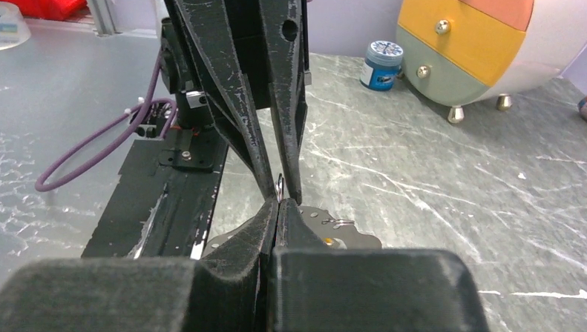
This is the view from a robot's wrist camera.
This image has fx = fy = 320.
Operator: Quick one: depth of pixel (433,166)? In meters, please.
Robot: 0.470 meters or so.
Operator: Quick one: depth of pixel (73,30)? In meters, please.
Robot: 0.645 meters or so.
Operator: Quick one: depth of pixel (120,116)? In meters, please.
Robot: 0.468 meters or so.
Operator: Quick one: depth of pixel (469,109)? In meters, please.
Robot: 0.585 meters or so.
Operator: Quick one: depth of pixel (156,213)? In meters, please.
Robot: 0.365 meters or so.
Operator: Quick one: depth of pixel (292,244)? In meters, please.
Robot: 0.087 meters or so.
